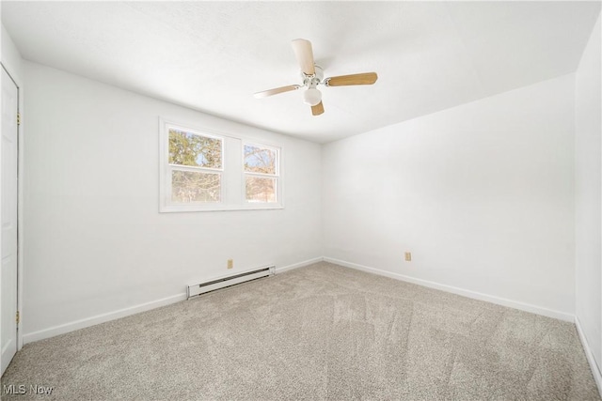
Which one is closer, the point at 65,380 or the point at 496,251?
the point at 65,380

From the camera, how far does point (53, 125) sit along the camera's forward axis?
2057 millimetres

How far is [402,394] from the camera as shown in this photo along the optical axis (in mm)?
1385

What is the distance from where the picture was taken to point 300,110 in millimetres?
2947

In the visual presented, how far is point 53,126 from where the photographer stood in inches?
81.0

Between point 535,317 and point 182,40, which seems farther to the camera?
point 535,317

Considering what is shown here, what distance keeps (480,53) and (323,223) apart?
3.36 metres

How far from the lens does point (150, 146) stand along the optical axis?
261 centimetres

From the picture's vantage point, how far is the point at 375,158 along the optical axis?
377cm

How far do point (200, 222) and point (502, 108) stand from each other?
3808 mm

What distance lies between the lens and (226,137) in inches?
129

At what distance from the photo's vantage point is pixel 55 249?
2043 mm

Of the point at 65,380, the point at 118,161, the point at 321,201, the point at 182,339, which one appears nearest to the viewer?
the point at 65,380

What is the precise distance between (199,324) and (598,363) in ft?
9.85

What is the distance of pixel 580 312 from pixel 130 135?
4.60m

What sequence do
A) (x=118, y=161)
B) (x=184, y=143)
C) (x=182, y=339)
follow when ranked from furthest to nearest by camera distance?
(x=184, y=143), (x=118, y=161), (x=182, y=339)

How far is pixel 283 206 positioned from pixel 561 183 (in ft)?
10.9

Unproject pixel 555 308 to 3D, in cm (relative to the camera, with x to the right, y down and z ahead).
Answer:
(250, 106, 226)

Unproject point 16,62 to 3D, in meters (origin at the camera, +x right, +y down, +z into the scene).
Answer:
(-2.22, -1.08, 1.79)

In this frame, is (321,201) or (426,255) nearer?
(426,255)

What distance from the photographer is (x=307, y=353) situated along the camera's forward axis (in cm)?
177

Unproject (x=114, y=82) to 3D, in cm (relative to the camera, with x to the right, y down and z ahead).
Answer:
(-185, -118, 228)

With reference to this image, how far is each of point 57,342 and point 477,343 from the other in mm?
3485
